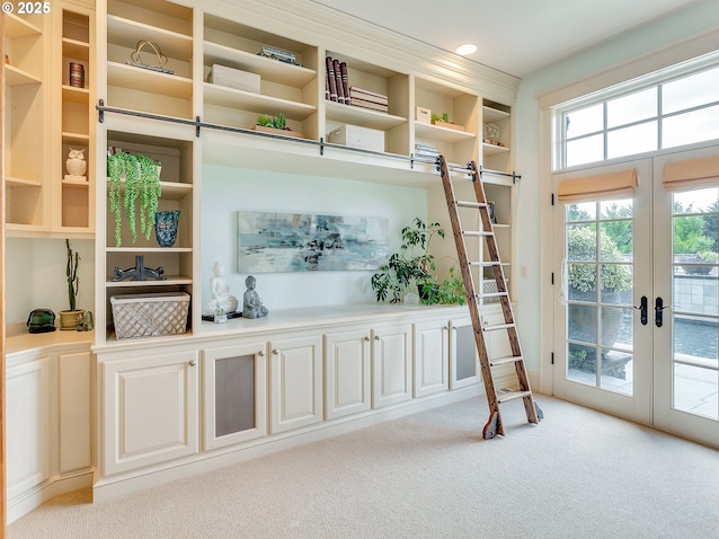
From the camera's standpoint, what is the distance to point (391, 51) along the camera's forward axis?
3197 millimetres

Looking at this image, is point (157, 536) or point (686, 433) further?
point (686, 433)

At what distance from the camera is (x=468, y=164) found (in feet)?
11.9

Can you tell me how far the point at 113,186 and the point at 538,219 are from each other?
3500 millimetres

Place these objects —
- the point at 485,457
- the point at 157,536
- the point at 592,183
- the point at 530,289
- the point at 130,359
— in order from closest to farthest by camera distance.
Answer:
the point at 157,536 → the point at 130,359 → the point at 485,457 → the point at 592,183 → the point at 530,289

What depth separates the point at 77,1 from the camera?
7.85 feet

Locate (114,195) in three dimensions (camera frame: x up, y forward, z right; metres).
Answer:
(0.42, 2.32, -1.40)

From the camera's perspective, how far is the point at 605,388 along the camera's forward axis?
341 centimetres

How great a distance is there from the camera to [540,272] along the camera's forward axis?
3.88m

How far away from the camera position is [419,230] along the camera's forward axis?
13.6 feet

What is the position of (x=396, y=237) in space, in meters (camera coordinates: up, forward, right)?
(0.32, 4.03, 0.36)

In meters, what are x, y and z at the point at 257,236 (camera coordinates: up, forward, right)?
(0.26, 3.23, -0.81)

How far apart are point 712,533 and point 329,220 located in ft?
9.98

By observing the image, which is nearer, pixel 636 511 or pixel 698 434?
pixel 636 511

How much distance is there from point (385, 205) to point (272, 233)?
121 centimetres

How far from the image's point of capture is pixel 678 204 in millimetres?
2933

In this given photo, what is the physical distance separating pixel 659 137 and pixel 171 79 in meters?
3.43

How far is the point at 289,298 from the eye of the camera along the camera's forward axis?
3.41m

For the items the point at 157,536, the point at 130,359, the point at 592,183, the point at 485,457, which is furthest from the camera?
the point at 592,183

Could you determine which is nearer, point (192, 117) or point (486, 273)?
point (192, 117)

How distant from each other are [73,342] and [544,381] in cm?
378

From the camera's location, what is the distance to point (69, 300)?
8.47 ft

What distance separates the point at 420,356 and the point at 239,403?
4.97 ft
